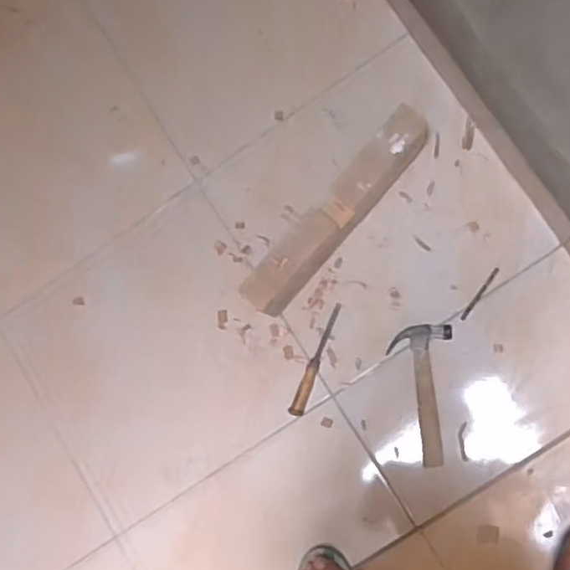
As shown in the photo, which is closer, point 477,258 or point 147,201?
point 477,258

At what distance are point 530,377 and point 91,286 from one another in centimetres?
86.3

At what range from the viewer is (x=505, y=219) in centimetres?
119.3

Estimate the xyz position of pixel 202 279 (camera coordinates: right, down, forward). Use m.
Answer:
(-0.156, -0.009, 1.290)

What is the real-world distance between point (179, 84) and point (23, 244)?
0.446 meters

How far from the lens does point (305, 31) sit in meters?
1.321

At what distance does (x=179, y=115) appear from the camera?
1352 millimetres

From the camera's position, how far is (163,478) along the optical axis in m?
1.254

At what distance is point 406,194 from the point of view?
48.01 inches

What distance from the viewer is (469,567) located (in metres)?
1.136

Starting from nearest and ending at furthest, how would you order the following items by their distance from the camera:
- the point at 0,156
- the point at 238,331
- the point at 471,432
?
the point at 471,432 < the point at 238,331 < the point at 0,156

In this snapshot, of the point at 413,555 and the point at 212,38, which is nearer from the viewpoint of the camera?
the point at 413,555

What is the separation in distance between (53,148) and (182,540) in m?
0.814

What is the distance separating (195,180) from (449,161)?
0.489 metres

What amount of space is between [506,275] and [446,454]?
34.3 cm

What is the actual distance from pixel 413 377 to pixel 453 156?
0.417 meters

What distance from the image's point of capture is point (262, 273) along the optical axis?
1.159 m

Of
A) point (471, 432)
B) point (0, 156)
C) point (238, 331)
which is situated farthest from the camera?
point (0, 156)

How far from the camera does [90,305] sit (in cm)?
134.9

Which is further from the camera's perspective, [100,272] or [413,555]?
[100,272]

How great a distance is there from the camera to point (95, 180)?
1369 mm

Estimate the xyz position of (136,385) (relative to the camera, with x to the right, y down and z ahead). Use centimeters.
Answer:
(-28.5, 19.7, 129.9)

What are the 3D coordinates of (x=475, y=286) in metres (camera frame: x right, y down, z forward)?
(0.348, 0.003, 1.180)
